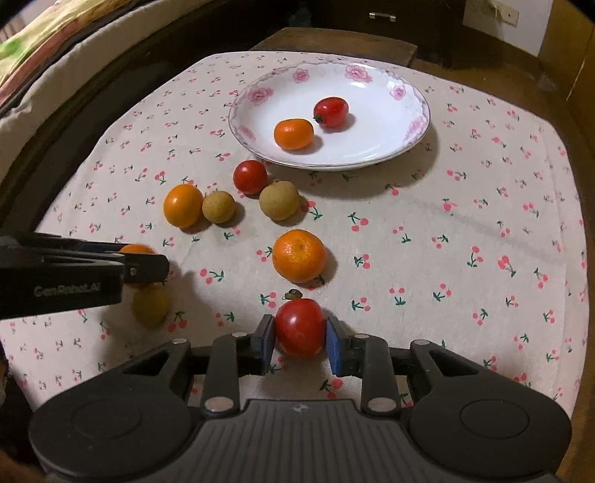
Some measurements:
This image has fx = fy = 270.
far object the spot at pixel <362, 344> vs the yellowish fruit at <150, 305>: The yellowish fruit at <150, 305>
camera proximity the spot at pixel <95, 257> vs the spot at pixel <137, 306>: The spot at pixel <95, 257>
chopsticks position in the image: No chopsticks visible
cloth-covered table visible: Yes
